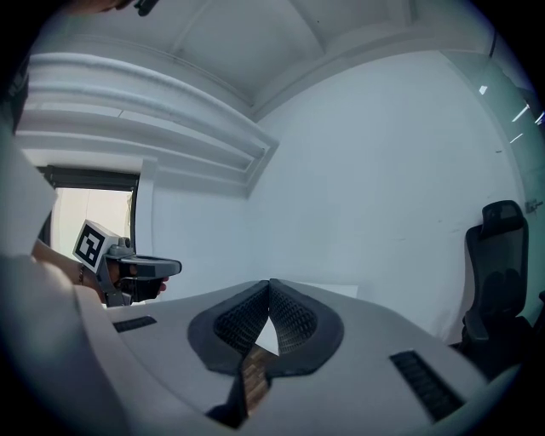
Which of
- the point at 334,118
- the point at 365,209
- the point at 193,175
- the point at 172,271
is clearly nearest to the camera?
the point at 172,271

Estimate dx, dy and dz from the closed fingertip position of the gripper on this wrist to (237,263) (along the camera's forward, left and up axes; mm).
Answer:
(1053, 326, -402)

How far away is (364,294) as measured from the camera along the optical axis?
2.205 ft

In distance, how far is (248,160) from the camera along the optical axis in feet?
4.54

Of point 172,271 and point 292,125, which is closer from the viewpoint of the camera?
point 172,271

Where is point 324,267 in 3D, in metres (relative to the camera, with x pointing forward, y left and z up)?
(0.865, -0.384, -0.381)

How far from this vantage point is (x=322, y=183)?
89.8cm

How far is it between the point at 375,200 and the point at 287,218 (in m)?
0.67

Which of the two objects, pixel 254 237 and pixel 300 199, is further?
pixel 254 237

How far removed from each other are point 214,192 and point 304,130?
0.98 metres

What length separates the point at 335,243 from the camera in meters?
0.83

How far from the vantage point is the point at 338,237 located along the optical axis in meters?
0.82

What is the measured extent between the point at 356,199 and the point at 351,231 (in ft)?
0.69

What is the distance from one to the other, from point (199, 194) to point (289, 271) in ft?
3.33

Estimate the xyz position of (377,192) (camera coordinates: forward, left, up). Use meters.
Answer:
(0.667, -0.658, 0.148)

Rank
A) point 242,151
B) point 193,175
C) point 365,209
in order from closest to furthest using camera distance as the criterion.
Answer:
point 365,209 < point 193,175 < point 242,151

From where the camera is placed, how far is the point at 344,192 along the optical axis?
801 mm

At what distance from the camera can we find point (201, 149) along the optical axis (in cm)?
103.0

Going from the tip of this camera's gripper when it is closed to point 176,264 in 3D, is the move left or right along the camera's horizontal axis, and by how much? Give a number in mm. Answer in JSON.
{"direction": "left", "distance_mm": 158}

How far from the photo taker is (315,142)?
926mm

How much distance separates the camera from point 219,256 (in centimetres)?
104.3

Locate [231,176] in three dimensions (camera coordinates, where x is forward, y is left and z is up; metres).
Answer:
(1.306, 0.436, 0.415)

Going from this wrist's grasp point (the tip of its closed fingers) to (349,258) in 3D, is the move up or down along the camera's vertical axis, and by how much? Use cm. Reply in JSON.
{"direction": "down", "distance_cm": 23.4}

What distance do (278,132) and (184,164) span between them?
3.074 feet

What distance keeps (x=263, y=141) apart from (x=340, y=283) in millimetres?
1323

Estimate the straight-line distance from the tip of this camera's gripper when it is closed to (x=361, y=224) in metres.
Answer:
0.85

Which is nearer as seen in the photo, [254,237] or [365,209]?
[365,209]
